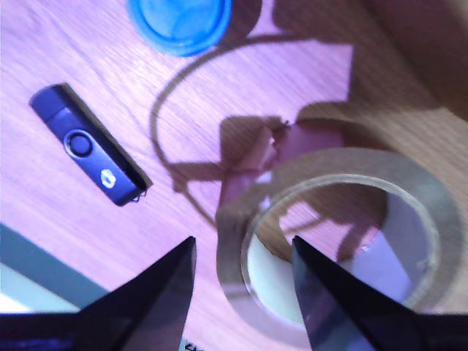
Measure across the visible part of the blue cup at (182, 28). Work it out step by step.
Physical size: about 3.3 cm
Opposite edges: (136, 28), (226, 28)
Size in the image = 226 - 136 = 90 px
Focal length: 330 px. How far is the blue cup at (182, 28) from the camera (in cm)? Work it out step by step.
Distance from the camera = focal length * physical size / size in the image = 330 * 3.3 / 90 = 12.1 cm
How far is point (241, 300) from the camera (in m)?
0.153
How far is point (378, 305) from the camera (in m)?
0.082
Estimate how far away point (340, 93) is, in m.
0.165
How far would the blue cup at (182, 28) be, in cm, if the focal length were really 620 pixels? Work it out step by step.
Distance from the camera = focal length * physical size / size in the image = 620 * 3.3 / 90 = 22.7 cm
